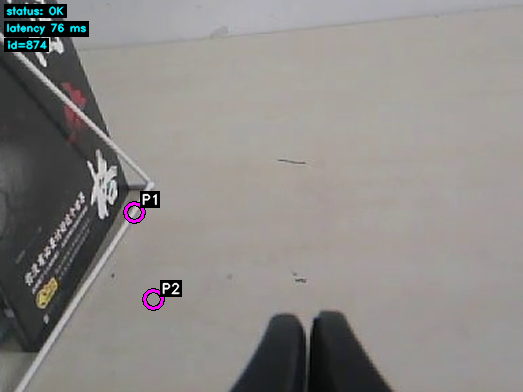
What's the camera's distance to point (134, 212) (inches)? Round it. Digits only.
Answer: 18
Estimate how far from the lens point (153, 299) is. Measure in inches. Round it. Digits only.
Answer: 15
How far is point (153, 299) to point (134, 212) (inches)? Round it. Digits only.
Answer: 4
